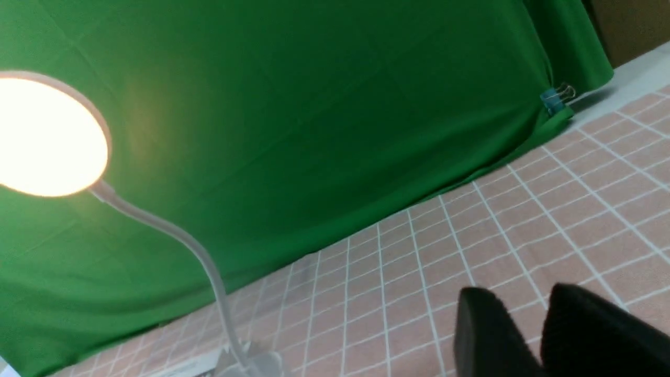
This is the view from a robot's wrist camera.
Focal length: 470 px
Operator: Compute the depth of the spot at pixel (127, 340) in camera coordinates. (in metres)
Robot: The camera is 0.764m from the spot at pixel (127, 340).
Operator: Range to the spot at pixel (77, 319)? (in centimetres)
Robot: Roughly 76.6cm from the viewpoint.
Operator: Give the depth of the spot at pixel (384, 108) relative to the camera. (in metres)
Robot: I'd estimate 0.622m.
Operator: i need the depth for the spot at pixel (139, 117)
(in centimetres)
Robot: That's 62.2cm.
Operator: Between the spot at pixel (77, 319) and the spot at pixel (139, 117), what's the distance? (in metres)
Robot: 0.370m or so.
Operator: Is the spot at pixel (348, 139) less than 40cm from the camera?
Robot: no
